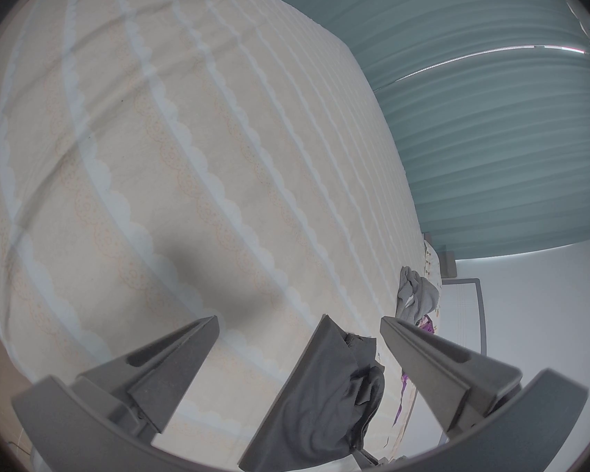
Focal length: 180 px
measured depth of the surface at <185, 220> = 13.1 cm
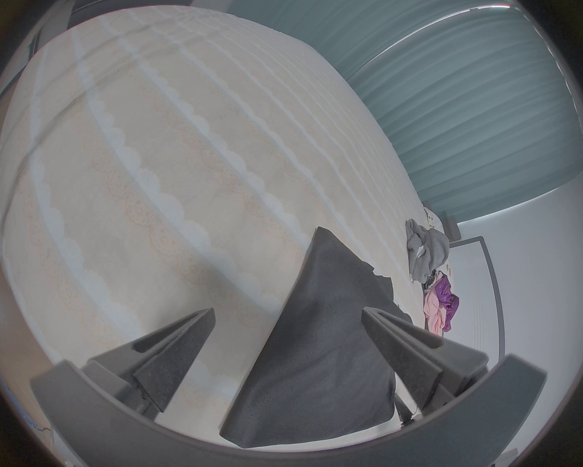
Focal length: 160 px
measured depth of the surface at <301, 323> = 12.9 cm
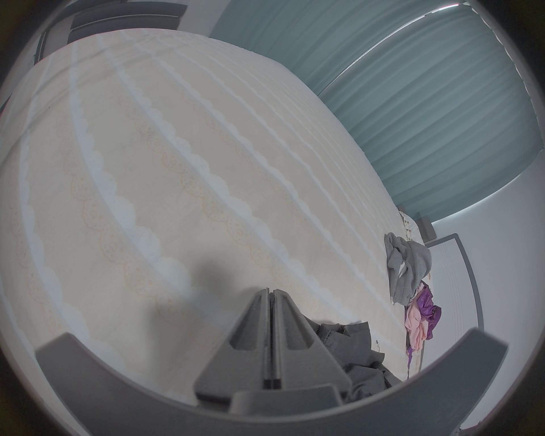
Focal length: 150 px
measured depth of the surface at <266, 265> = 12.8 cm
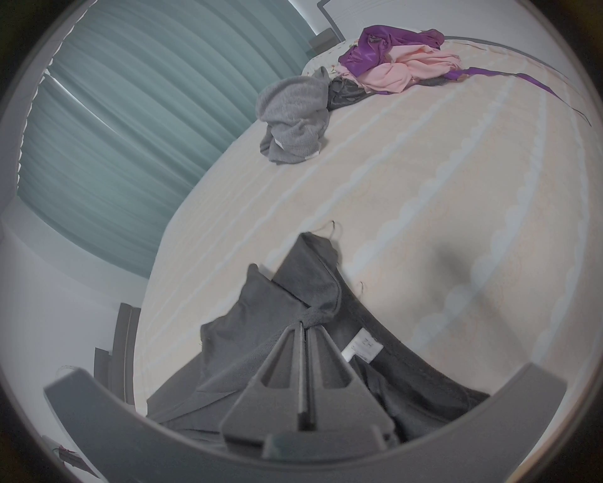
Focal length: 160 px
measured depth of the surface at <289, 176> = 26.2 cm
